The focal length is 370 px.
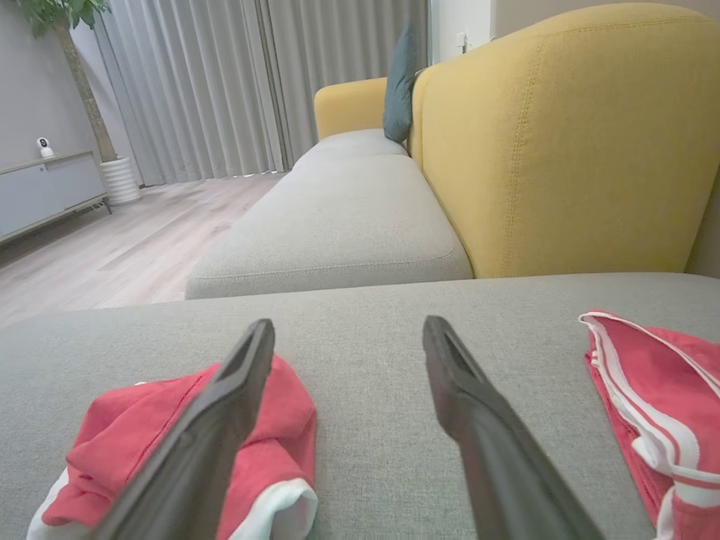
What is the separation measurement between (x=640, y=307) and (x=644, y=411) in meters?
0.200

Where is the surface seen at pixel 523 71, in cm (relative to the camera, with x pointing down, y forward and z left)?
(-26.7, 52.5, -22.1)

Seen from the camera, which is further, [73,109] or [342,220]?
[73,109]

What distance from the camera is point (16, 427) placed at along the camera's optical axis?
307 millimetres

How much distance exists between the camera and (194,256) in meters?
1.803

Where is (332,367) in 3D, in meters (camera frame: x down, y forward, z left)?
(0.090, 0.335, 0.025)

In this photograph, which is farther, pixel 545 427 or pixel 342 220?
pixel 342 220

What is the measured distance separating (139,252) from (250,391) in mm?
2196

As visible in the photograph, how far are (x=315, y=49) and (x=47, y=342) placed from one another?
3.609 m

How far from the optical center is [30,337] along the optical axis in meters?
0.475

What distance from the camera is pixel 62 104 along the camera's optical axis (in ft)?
9.603

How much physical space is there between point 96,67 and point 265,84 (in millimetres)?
1550

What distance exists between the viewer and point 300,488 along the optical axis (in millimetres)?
164

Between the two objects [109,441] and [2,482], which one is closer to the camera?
[109,441]

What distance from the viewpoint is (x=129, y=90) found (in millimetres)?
3558

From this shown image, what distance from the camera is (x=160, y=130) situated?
3708mm

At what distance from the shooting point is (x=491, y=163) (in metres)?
0.598

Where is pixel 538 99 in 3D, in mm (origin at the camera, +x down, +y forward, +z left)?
(-225, 513, -236)

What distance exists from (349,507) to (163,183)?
14.365ft

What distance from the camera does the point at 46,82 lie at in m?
2.790

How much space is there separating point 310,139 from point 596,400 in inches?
148.25

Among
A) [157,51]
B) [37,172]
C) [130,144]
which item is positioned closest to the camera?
[37,172]

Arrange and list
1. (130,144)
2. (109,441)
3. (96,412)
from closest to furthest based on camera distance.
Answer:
(109,441), (96,412), (130,144)
